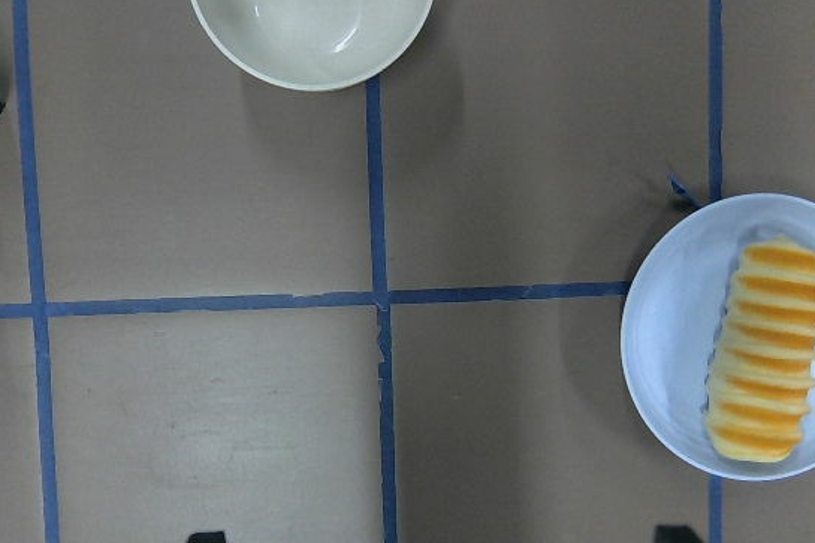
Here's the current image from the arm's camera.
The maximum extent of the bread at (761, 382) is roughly 15.1 cm.
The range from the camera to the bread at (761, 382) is 45.9 cm.
